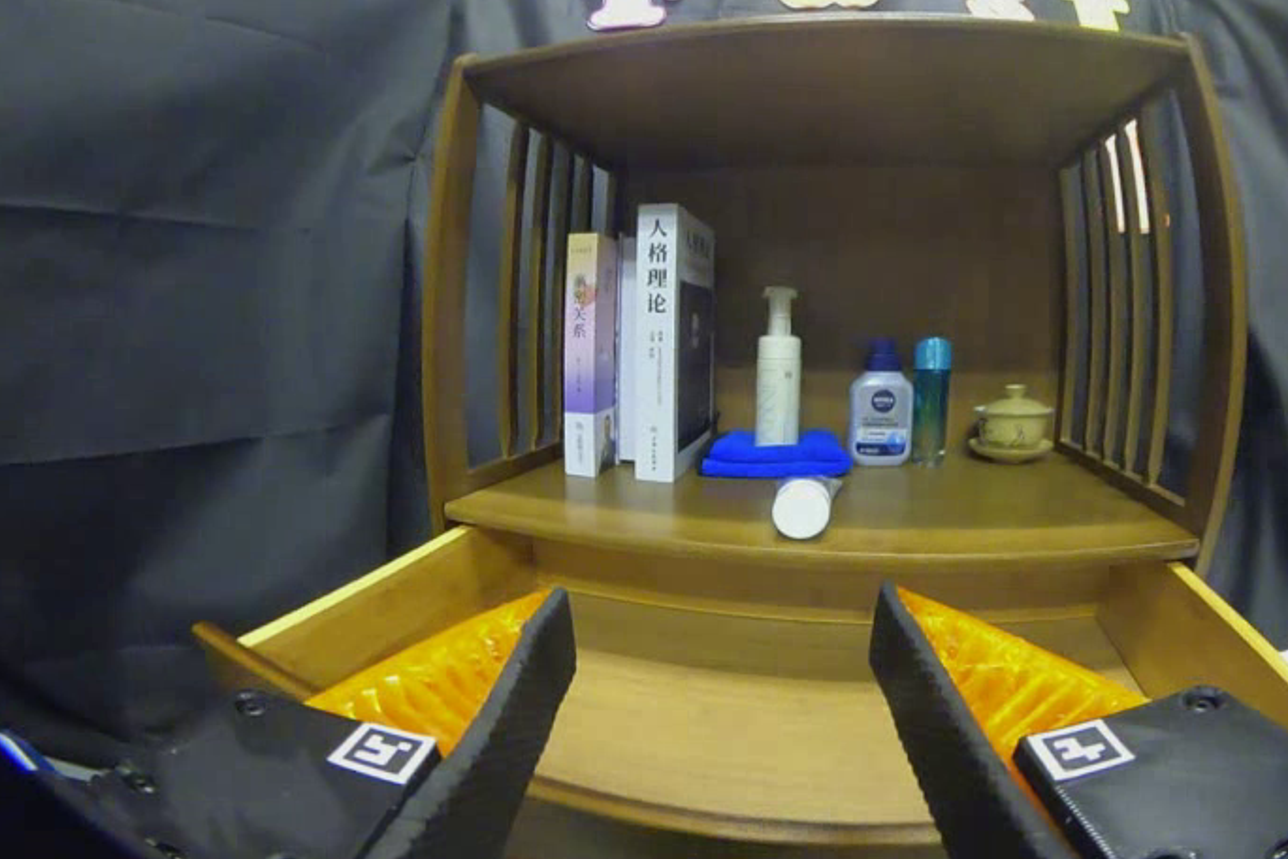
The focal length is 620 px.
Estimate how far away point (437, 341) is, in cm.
41.1
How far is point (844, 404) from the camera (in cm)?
70.8
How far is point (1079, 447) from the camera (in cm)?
57.9
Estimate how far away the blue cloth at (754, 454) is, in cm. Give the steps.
Physical size ≈ 13.2 cm
Opposite edges: (702, 456), (846, 452)
Size in the image = √((846 - 702)² + (456 - 452)²) = 144 px
Distance = focal length · physical size / size in the image = 620 · 13.2 / 144 = 56.8 cm
